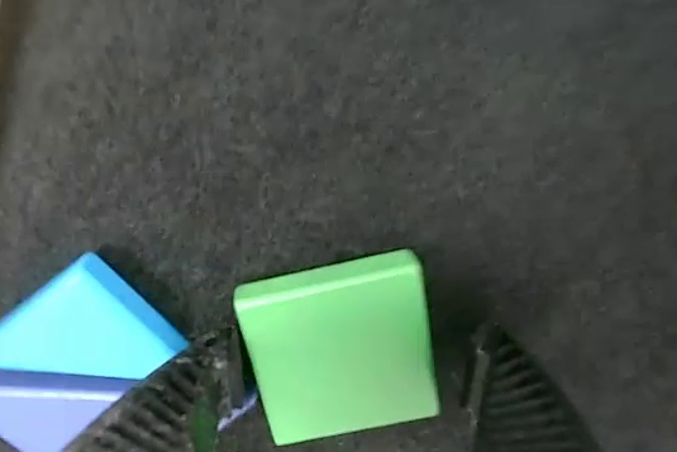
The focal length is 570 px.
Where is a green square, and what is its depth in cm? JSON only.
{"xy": [339, 346], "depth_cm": 11.1}
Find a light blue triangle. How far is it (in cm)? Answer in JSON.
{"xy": [72, 317], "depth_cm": 10.9}
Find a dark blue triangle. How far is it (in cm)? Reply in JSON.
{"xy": [27, 401], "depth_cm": 11.4}
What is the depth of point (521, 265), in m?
0.12
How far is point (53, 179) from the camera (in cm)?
10.9
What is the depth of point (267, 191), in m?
0.11
